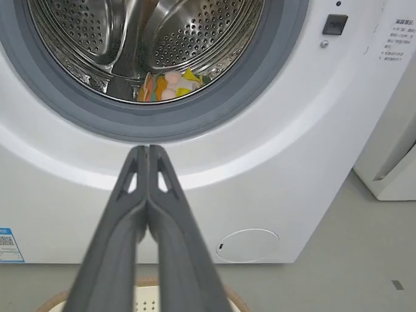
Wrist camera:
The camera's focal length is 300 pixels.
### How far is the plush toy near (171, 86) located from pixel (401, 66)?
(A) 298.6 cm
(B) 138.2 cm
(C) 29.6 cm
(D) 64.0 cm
(C) 29.6 cm

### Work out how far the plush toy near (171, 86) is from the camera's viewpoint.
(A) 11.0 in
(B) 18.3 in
(B) 18.3 in

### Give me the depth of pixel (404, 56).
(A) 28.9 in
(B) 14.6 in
(B) 14.6 in

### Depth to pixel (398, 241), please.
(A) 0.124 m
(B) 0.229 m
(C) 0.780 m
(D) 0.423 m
(C) 0.780 m

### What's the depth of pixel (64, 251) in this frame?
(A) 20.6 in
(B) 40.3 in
(A) 20.6 in

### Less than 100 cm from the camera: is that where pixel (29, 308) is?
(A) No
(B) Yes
(B) Yes

